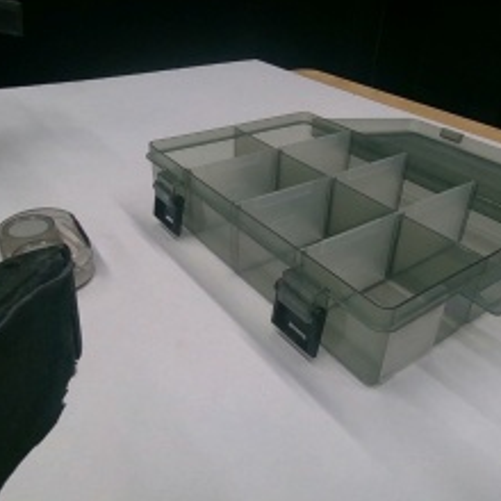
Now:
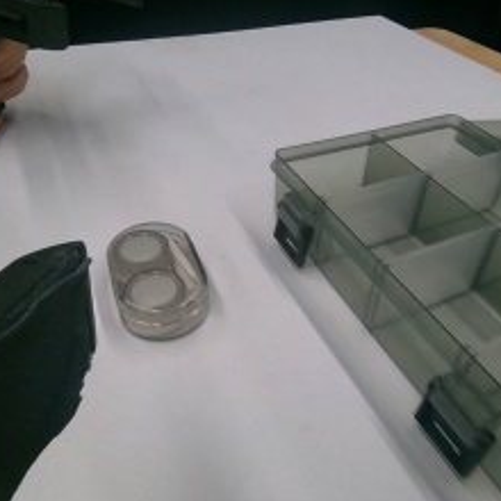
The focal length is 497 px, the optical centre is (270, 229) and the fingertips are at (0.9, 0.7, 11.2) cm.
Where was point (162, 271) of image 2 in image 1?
[49, 240]
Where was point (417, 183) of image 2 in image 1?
[272, 157]
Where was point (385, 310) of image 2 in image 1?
[247, 250]
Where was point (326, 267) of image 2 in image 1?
[202, 235]
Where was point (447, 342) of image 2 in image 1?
[284, 247]
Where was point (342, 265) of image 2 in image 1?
[217, 232]
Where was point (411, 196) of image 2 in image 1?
[268, 168]
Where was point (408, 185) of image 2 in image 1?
[264, 159]
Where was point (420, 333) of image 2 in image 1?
[263, 247]
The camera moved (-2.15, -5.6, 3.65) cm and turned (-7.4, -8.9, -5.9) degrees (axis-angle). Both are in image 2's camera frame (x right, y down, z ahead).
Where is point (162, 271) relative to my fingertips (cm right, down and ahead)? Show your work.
Match in image 1: (49, 240)
Lens distortion: small
With the camera's turn undone = (49, 240) rotated by (7.4, 8.9, 5.9) degrees = (138, 159)
Shift in y = 159 - 271 = -112 px
Pixels from centre = 159 - 229 = -70 px
Depth = (focal length * move down - pixels from centre * move ahead) / shift = (497 * (-5.6) - (-70) * 3.65) / (-112) = (-2783.2 - (-255.5)) / (-112) = -2527.7 / (-112) = 22.6 cm
Right of the camera = (x - centre x) * depth / focal length = (162 - 270) * 22.6 / 497 = -4.9 cm
Down from the camera = (y - centre y) * depth / focal length = (271 - 229) * 22.6 / 497 = 1.9 cm
Offset = (right, down, depth) - fingertips = (-4.9, 1.9, 22.6) - (0.9, 0.7, 11.2) = (-5.8, 1.2, 11.4) cm
Between the fingers? no
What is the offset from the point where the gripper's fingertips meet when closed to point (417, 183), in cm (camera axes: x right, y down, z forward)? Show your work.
Match in image 1: (272, 157)
Lens distortion: small
With the camera's turn undone = (272, 157) rotated by (7.4, 8.9, 5.9) degrees = (362, 93)
Shift in y = 93 - 183 = -90 px
Pixels from centre = 93 - 229 = -136 px
Depth = (focal length * move down - pixels from centre * move ahead) / shift = (497 * (-5.6) - (-136) * 3.65) / (-90) = (-2783.2 - (-496.4)) / (-90) = -2286.8 / (-90) = 25.4 cm
Right of the camera = (x - centre x) * depth / focal length = (417 - 270) * 25.4 / 497 = 7.5 cm
Down from the camera = (y - centre y) * depth / focal length = (183 - 229) * 25.4 / 497 = -2.4 cm
Offset = (right, down, depth) - fingertips = (7.5, -2.4, 25.4) - (0.9, 0.7, 11.2) = (6.6, -3.1, 14.2) cm
Between the fingers? no
